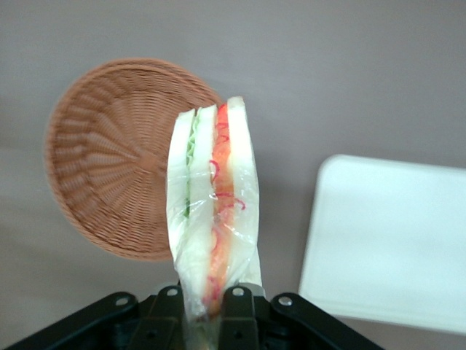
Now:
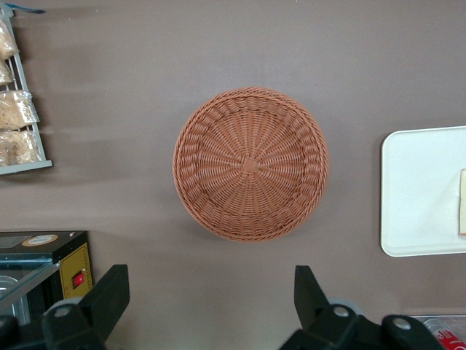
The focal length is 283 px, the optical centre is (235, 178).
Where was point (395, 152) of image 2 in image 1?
[335, 182]
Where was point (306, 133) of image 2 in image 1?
hidden
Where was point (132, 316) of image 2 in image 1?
out of view
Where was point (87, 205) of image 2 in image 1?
out of view
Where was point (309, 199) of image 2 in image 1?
hidden
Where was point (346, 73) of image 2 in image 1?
[291, 68]
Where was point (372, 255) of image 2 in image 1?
hidden
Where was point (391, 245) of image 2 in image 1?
[312, 294]
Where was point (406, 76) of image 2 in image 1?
[366, 88]
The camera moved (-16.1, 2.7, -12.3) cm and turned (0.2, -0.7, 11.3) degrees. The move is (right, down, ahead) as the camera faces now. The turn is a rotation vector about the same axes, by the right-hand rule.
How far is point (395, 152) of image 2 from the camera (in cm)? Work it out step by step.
In image 1: (335, 182)
Lens distortion: small
With the camera's turn undone = (335, 182) rotated by (-0.2, 0.7, -11.3) degrees = (338, 163)
Shift in x = 338 - 395 = -57 px
Pixels from centre = 338 - 235 = 103 px
Depth = (focal length * move right - pixels from centre * move ahead) / shift = (283 * (-16.1) - 103 * (-12.3)) / (-57) = (-4556.3 - (-1266.9)) / (-57) = -3289.4 / (-57) = 57.7 cm
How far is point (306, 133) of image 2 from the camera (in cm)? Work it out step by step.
In image 1: hidden, so can't triangulate
Depth: about 52.9 cm
